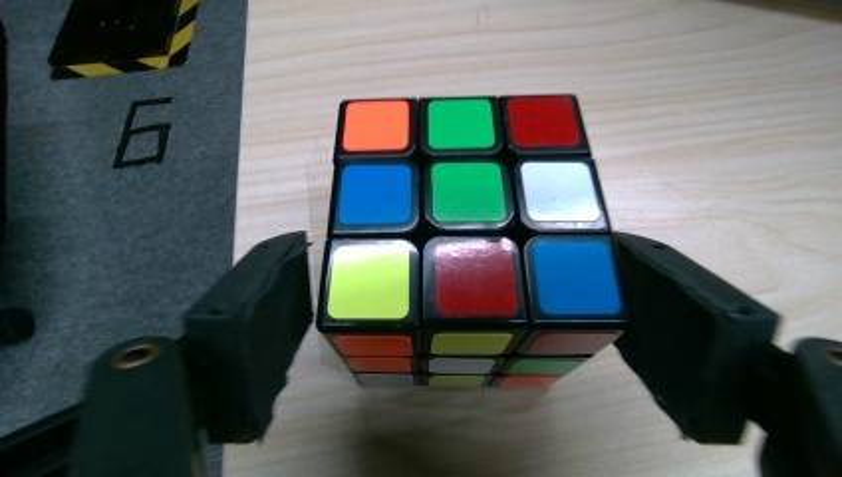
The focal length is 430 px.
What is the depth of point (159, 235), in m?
0.844
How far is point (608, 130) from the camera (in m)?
0.169
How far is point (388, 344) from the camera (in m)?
0.079
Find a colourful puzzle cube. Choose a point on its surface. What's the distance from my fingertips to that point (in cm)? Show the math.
Where the fingertips would meet: pixel (457, 267), depth ~ 11.4 cm
Colourful puzzle cube: pixel (471, 295), depth ~ 7.8 cm
Ahead = object depth - fingertip depth = 7.8 - 11.4 = -3.6 cm
Right of the fingertips ~ -0.1 cm
Down from the fingertips ~ 0.3 cm
Straight-line distance = sqrt(ahead**2 + right**2 + down**2) = sqrt((-3.6)**2 + (-0.1)**2 + 0.3**2) = 3.6 cm
